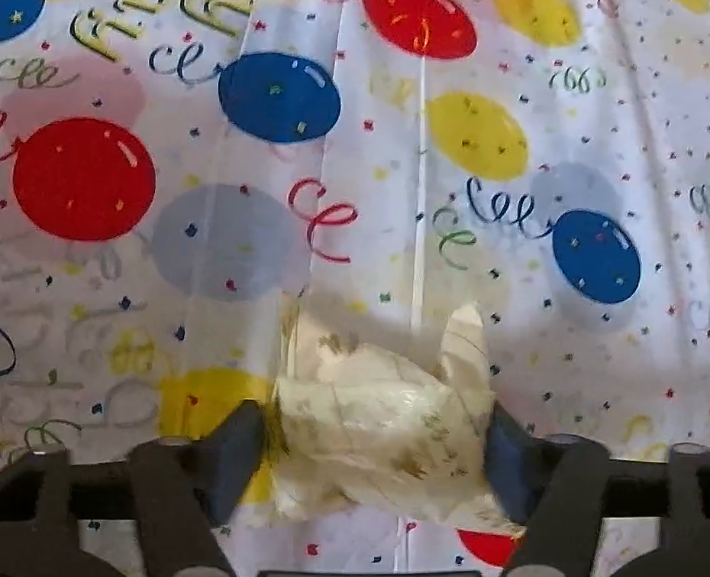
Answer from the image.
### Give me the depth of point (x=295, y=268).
roughly 179 millimeters

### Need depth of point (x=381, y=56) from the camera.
roughly 204 millimeters

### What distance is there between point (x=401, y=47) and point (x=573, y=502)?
roughly 182 millimeters

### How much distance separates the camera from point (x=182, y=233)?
roughly 172 millimeters

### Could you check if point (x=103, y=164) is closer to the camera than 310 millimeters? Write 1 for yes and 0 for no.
1

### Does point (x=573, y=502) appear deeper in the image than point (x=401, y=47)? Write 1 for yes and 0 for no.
0

